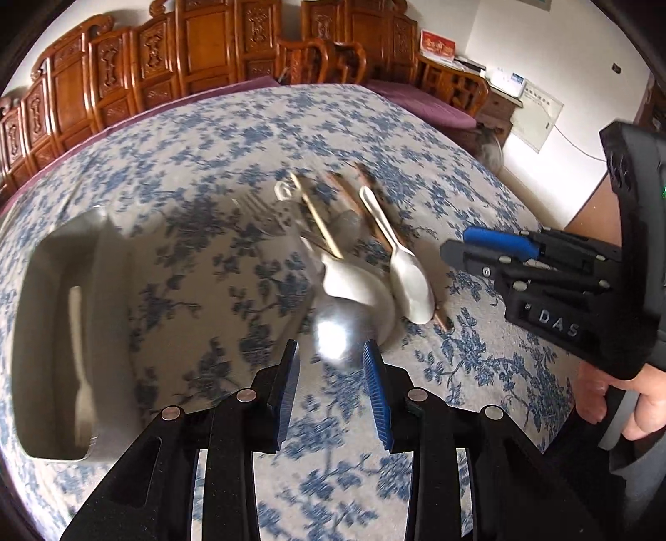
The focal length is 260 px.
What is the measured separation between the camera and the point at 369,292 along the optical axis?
0.170 meters

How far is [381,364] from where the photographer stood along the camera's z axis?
0.328 feet

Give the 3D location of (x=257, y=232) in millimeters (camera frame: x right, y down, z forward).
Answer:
(-68, -45, 219)

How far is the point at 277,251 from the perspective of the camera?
0.211 metres

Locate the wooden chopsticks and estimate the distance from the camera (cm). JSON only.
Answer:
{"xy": [354, 201], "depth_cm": 25.5}

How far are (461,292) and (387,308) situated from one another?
87 millimetres

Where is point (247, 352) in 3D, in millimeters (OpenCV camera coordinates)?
(-58, 47, 162)

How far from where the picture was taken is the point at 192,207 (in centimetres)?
23.0

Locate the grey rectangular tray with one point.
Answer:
(53, 333)

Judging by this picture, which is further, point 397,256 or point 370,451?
point 397,256

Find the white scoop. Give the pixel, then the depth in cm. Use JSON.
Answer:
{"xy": [358, 286], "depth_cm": 17.1}

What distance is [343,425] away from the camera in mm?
144

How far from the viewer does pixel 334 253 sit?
202 millimetres

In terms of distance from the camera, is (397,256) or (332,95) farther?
(332,95)

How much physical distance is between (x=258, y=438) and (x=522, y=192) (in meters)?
1.920

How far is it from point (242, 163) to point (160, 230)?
132 millimetres

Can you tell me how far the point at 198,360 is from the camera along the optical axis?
0.504ft

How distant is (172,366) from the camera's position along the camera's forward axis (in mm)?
148

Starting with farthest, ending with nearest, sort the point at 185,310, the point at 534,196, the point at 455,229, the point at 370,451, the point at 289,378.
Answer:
the point at 534,196 > the point at 455,229 > the point at 185,310 > the point at 370,451 > the point at 289,378

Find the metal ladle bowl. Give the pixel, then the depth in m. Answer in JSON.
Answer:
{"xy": [337, 333], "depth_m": 0.159}

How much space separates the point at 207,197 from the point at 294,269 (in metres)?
0.136

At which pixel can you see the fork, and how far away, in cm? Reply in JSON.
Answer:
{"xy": [257, 212], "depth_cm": 23.3}
